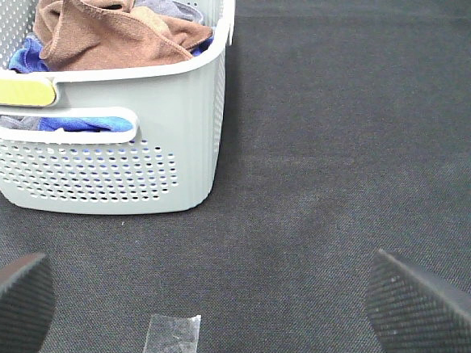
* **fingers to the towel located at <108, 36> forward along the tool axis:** 0.39 m
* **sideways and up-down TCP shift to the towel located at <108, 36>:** left by 0.11 m, up by 0.06 m
